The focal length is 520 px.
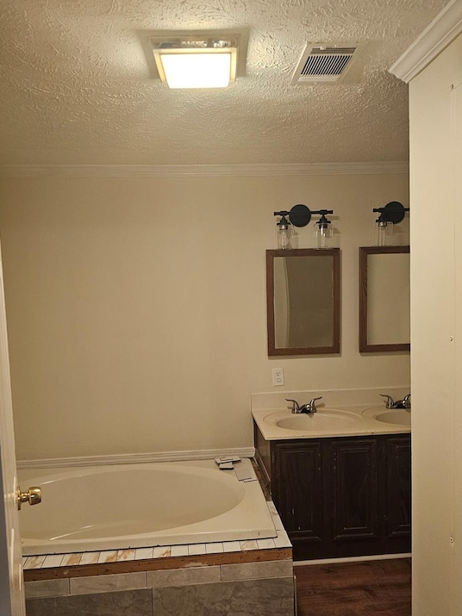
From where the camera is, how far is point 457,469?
167 centimetres

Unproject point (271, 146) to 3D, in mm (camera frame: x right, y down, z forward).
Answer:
(240, -965, 3105)

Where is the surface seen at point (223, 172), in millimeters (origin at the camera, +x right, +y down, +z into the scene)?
(-49, -920, 3538)

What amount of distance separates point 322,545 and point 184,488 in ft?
3.08

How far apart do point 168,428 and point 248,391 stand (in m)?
0.61

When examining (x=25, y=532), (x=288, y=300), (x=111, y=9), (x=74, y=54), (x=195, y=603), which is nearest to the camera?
(x=111, y=9)

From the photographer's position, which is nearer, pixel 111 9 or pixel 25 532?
pixel 111 9

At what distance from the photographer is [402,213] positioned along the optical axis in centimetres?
366

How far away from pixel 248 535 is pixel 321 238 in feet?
6.63

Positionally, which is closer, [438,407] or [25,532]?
[438,407]

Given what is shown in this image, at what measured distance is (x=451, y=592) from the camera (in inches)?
68.0

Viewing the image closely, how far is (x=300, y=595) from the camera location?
2.87 metres

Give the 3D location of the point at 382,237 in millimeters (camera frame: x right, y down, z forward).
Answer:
(1070, -498, 3658)

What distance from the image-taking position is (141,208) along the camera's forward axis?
3516 mm

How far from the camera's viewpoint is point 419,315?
1910 millimetres

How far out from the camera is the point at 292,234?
11.9 feet

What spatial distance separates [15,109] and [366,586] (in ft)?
10.2

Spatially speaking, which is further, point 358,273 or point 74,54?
point 358,273

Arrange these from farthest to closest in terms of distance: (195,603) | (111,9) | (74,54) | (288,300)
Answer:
1. (288,300)
2. (195,603)
3. (74,54)
4. (111,9)

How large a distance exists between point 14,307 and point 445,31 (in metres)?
2.90

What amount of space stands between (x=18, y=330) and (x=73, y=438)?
0.81 m

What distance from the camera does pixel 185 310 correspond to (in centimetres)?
357

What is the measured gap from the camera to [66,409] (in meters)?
3.48
